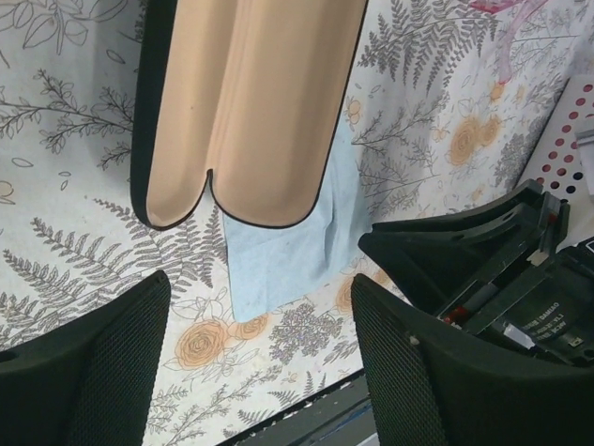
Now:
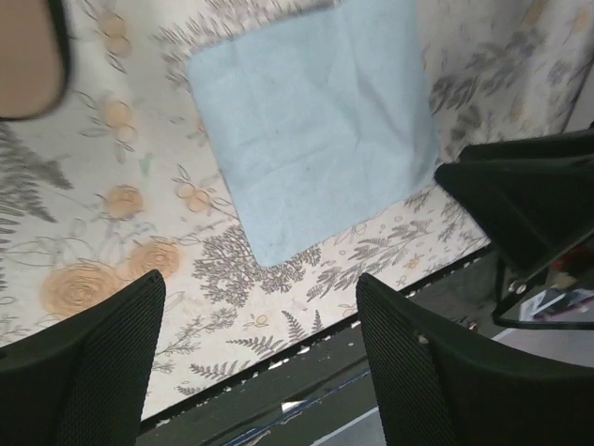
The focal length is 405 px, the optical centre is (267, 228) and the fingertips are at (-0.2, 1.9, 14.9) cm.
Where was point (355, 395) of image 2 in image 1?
[329, 445]
